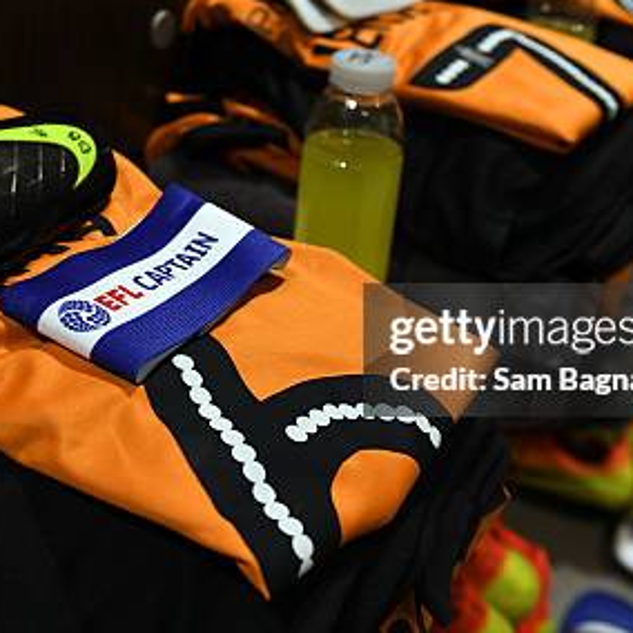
The blue captain armband at column 148, row 286 and the spot at pixel column 553, row 302: which one is nearer to the camera?
1) the spot at pixel column 553, row 302
2) the blue captain armband at column 148, row 286
2)

Would you say the black and orange shirt at column 52, row 393 is behind the spot at pixel column 538, row 128, depth-wise, from the camera's view?
1) Yes
2) No
2)

distance camera the spot at pixel column 47, row 94
1) 2.861 meters
2) 1.726 meters
3) 0.628 meters
4) 1.041 meters
4)

Measure the straight-line distance from the blue captain armband at column 148, row 286 to the spot at pixel column 553, row 302.
1) 0.100 meters
2) 0.637 meters
3) 0.186 meters
4) 0.344 meters
4)

From this vantage point, how far off is the spot at pixel column 375, row 232?
1) 0.994 meters
2) 7.911 meters
3) 1.984 meters
4) 3.962 meters
1)

Could you tell me how far apart the black and orange shirt at column 52, row 393 and the spot at pixel column 538, row 128 really are?
1) 0.397 meters
2) 0.559 meters
3) 0.282 meters
1)

